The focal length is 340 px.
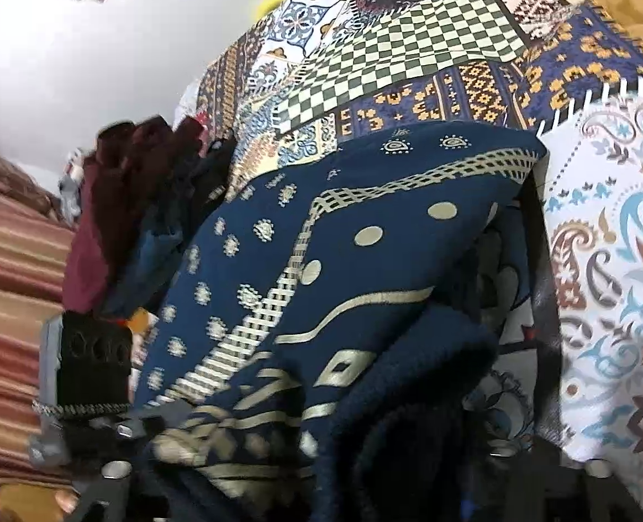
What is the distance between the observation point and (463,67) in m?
0.236

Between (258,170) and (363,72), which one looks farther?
(258,170)

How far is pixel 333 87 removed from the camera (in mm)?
317

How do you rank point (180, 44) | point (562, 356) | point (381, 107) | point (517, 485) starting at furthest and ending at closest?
1. point (180, 44)
2. point (381, 107)
3. point (562, 356)
4. point (517, 485)

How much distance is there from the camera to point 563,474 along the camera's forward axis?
0.054m

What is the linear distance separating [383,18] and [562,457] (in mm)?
482

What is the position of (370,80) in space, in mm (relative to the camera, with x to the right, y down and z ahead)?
(43, -176, 294)

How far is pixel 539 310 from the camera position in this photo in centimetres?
9.7

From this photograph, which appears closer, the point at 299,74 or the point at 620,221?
the point at 620,221

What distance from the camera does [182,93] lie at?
4.726 feet

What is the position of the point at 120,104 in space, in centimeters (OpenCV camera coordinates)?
(-106.7, -85.2, 142.9)

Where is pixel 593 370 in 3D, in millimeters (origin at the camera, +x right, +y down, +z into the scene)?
(78, 29, 71)

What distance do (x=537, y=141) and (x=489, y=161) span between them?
0.039 meters

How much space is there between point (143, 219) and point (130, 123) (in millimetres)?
127

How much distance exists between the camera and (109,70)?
1.231 metres

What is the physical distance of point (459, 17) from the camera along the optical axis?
281 millimetres

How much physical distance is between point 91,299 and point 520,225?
0.471 meters

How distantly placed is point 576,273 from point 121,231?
1.354ft

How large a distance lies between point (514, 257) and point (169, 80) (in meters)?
1.735

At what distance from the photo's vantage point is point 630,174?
0.272ft

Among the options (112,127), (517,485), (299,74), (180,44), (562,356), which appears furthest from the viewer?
(180,44)

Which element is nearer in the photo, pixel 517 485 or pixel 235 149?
pixel 517 485

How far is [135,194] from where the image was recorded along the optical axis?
34.6cm
